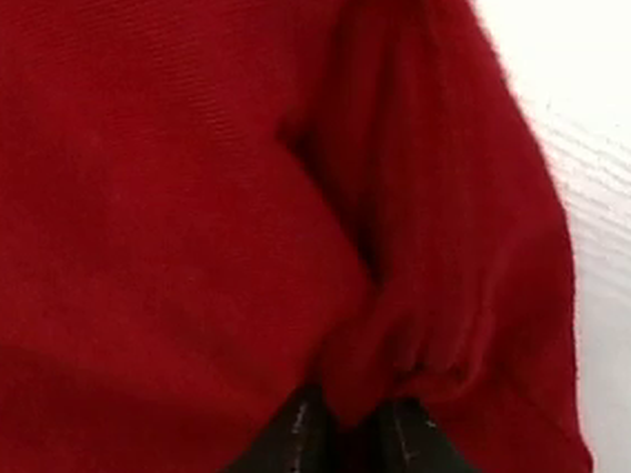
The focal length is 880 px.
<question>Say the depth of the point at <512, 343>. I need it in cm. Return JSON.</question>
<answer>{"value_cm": 14.2}</answer>
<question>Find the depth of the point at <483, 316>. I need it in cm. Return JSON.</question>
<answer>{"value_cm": 13.6}</answer>
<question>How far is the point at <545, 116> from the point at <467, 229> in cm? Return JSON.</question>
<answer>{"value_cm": 2.3}</answer>
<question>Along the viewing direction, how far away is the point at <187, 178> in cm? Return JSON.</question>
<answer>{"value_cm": 13.4}</answer>
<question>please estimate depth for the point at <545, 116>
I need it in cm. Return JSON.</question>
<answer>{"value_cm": 14.0}</answer>
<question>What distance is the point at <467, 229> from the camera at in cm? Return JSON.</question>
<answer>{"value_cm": 13.5}</answer>
